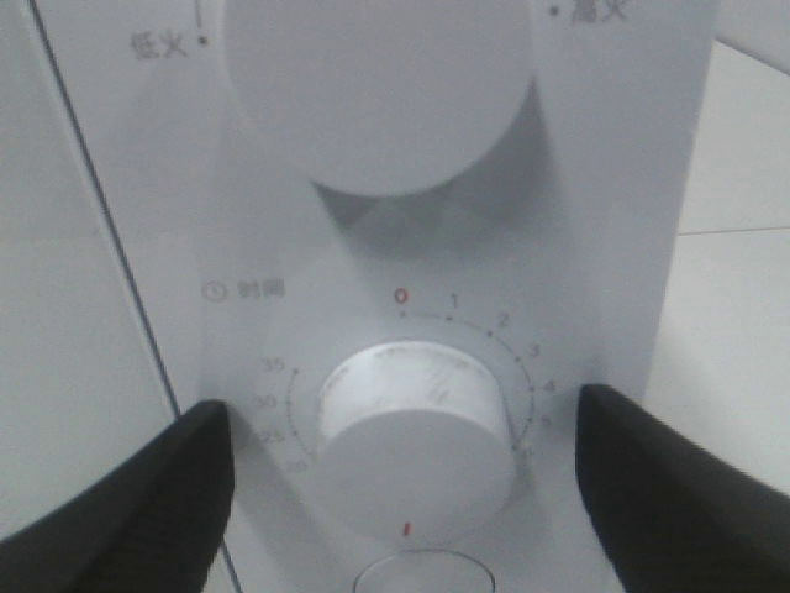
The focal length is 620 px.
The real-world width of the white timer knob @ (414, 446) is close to 1.4 inches.
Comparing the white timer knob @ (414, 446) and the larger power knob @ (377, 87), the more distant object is the white timer knob.
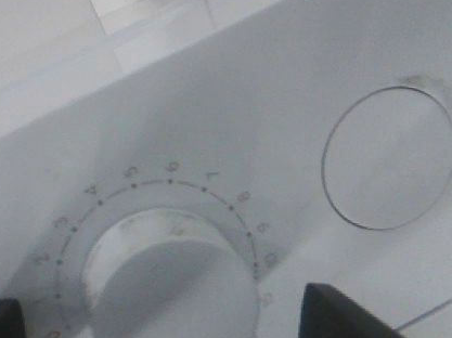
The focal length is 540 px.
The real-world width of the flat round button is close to 1.4 inches.
